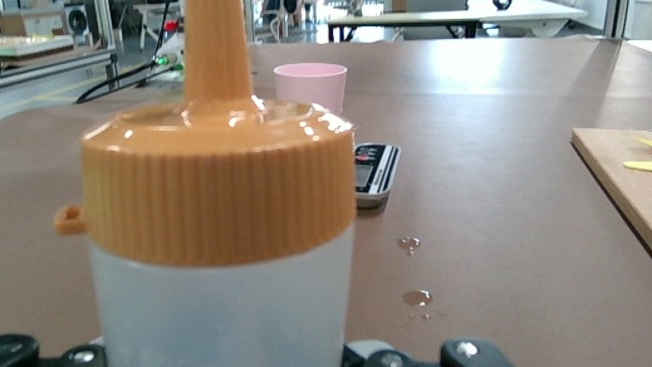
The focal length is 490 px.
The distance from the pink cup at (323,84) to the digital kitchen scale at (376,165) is 10.6 centimetres.
